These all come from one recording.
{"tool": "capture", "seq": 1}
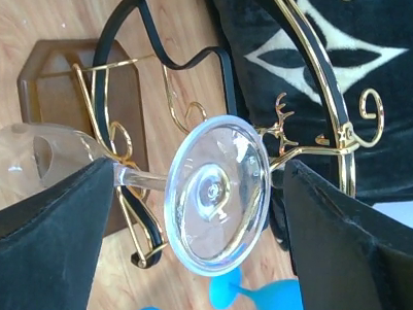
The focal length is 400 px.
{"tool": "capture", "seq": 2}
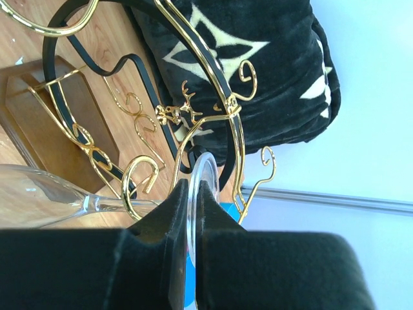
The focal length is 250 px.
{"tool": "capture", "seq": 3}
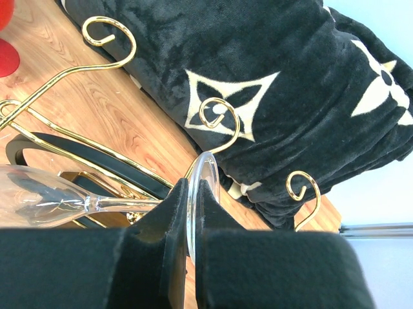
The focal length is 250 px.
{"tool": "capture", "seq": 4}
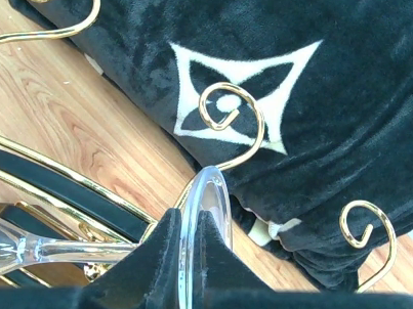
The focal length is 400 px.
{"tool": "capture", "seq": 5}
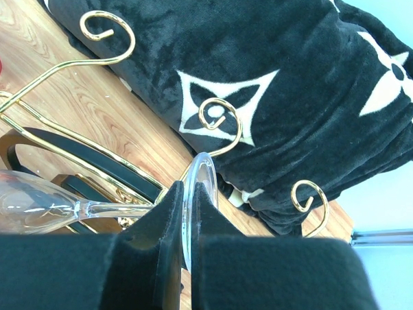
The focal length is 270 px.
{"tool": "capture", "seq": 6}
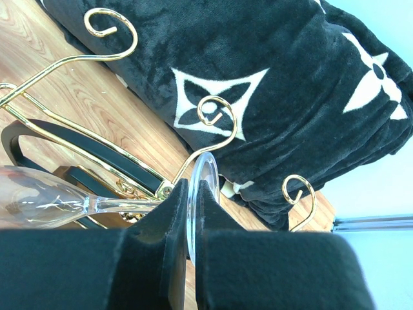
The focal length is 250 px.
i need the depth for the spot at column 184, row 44 0.334 meters
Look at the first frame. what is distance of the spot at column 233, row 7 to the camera 0.478 meters
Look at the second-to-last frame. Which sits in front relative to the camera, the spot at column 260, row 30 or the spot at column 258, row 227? The spot at column 260, row 30
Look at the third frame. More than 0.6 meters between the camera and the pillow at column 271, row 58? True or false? False
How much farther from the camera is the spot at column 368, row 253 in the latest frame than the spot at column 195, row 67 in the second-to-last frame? 0.324 meters
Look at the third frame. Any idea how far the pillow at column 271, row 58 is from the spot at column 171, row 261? 0.332 meters
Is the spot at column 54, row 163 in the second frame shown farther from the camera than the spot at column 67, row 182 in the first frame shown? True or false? True
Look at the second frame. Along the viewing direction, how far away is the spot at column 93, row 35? 0.425 meters
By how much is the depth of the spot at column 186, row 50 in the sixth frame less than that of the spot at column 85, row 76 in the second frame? 0.058 meters
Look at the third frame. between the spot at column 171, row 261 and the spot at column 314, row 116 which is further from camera The spot at column 314, row 116
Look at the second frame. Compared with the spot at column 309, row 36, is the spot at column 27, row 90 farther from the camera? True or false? False
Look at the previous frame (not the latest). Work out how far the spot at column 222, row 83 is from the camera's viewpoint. 0.353 meters
